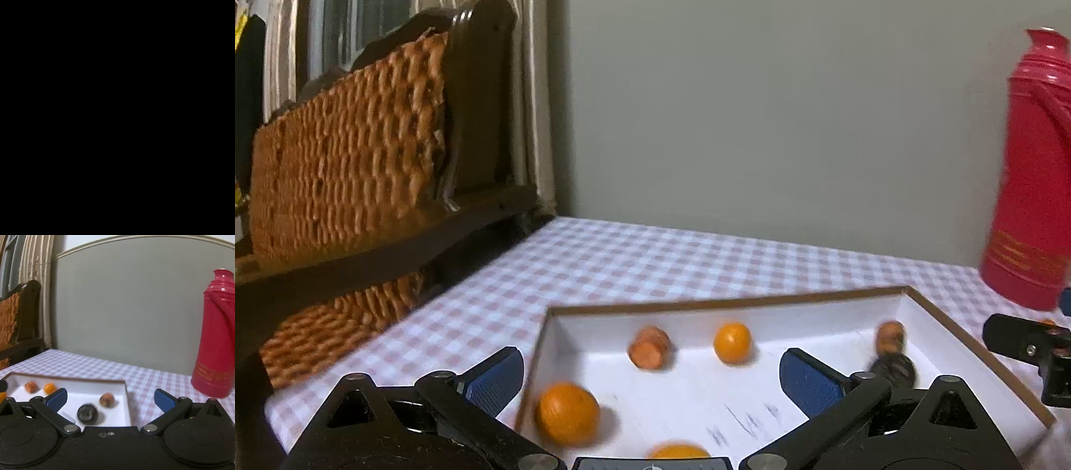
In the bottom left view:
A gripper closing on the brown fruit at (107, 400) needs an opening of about 3.3 cm.
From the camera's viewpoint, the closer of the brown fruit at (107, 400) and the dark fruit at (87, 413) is the dark fruit.
